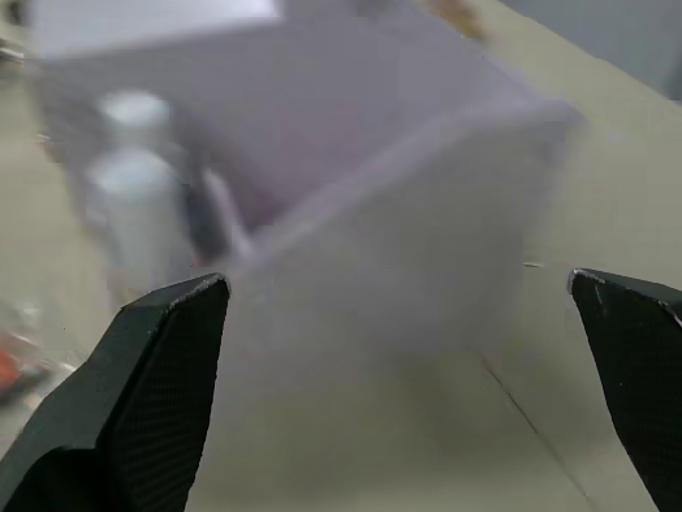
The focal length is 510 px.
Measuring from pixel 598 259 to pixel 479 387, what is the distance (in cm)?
12.7

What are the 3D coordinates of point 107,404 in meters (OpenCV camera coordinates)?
(-0.027, 0.017, 0.060)

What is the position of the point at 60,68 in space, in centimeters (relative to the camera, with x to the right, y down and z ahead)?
(-12.1, -8.1, 22.1)

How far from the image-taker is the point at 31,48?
21.5 cm

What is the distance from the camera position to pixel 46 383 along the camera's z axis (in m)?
0.240

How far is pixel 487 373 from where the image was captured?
0.841 feet

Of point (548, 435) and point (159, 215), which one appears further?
point (548, 435)

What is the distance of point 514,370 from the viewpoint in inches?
10.12

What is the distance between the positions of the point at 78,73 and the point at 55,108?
0.065 ft

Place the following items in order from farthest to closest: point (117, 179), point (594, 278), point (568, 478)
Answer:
point (568, 478), point (117, 179), point (594, 278)

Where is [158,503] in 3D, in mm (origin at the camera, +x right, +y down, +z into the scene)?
(-24, 32, 68)

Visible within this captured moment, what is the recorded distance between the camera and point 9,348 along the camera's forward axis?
0.826 feet

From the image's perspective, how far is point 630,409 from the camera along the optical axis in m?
0.081

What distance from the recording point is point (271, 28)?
24.3cm

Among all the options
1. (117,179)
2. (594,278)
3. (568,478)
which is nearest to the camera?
(594,278)

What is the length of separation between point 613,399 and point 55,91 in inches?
9.54

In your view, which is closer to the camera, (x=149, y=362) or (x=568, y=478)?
(x=149, y=362)

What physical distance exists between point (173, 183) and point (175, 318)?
110mm

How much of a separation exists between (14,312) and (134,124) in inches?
5.32

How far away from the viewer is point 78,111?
0.234 m

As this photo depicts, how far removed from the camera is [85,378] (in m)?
0.064

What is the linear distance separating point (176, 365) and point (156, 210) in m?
0.109

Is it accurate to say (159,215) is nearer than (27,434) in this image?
No
